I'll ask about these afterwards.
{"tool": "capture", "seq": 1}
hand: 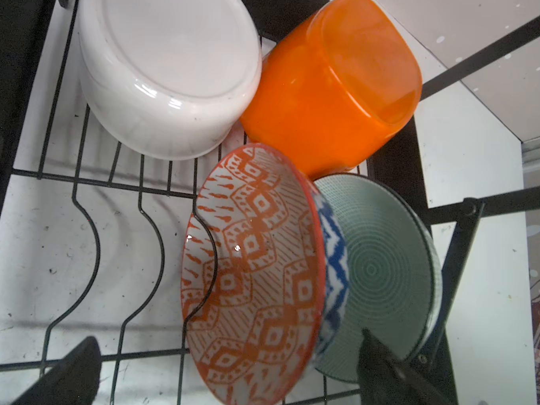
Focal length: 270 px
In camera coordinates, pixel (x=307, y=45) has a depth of 0.163 m.
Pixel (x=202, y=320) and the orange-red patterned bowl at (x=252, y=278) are 0.040 m apart.
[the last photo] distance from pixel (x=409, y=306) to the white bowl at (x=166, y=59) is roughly 0.173 m
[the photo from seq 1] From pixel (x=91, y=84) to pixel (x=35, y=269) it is 0.104 m.
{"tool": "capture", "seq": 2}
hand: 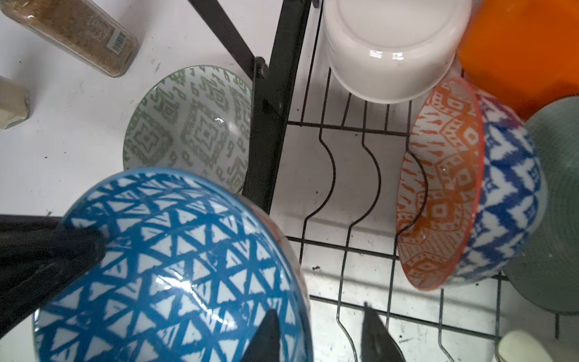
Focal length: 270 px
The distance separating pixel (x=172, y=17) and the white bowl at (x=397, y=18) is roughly 0.266 m.
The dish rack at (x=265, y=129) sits 0.199 m from the camera.
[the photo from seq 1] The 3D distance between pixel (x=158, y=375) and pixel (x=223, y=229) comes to 0.094 m.
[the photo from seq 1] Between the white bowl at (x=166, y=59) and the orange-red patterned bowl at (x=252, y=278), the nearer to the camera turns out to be the white bowl.
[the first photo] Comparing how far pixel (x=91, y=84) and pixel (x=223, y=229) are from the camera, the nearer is pixel (x=91, y=84).
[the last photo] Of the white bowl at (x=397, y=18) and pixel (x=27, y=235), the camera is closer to pixel (x=27, y=235).
